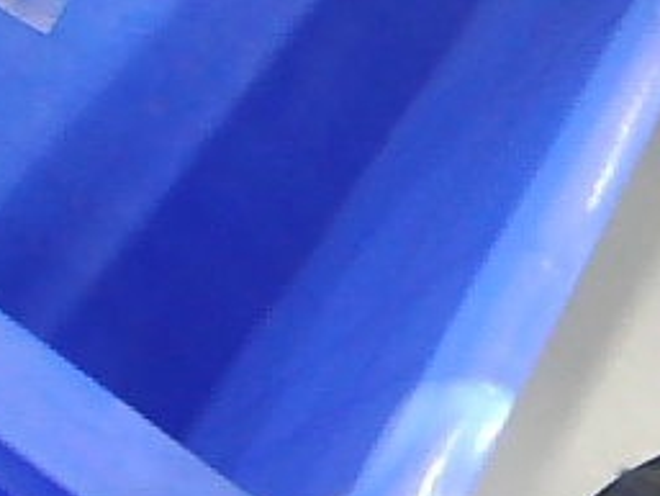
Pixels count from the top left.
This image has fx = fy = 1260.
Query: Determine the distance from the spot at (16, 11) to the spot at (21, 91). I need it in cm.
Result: 2.9
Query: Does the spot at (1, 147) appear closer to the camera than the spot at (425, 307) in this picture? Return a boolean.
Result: False
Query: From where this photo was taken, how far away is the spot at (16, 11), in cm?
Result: 39.3
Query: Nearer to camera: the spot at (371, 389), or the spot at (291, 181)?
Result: spot at (371, 389)
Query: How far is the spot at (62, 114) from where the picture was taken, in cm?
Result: 38.4
